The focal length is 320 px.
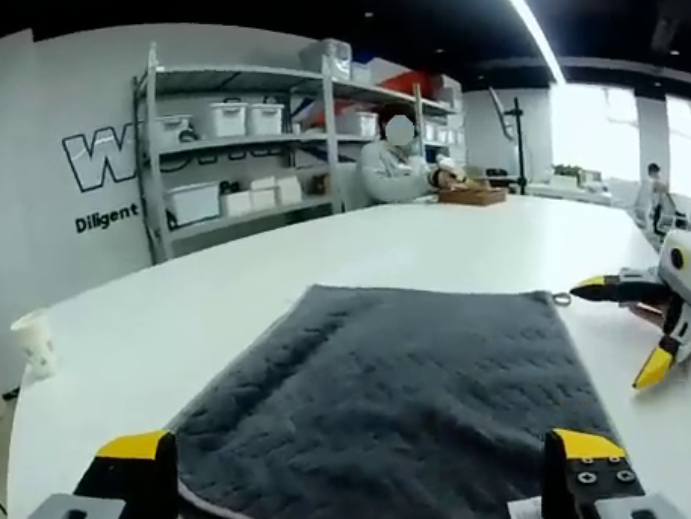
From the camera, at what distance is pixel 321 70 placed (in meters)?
2.626

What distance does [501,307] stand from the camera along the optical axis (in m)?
0.367

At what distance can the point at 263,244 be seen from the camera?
0.909 m

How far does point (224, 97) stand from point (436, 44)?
300.8cm

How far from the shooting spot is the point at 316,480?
0.163m

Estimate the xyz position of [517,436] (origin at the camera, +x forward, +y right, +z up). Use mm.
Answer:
(172, 119, -118)

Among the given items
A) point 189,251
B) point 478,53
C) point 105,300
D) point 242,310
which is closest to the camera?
point 242,310

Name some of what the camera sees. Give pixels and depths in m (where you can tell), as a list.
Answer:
- paper cup [35, 344]
- folded grey towel [389, 395]: 0.237 m
- white worktop [321, 253]: 0.737 m

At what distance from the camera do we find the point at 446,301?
0.400 meters

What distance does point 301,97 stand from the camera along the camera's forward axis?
307.6 cm

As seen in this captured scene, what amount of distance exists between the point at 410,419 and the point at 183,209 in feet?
7.388

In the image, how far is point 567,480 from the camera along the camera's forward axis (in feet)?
0.186

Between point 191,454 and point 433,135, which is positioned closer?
point 191,454

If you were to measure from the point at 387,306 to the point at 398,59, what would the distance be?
4.902 m

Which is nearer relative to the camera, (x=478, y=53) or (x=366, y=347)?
(x=366, y=347)

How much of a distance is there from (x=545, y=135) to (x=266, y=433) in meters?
6.993

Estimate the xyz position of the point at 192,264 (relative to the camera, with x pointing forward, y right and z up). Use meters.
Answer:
(0.796, -0.410, -0.004)

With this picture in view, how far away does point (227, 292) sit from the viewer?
0.547 m
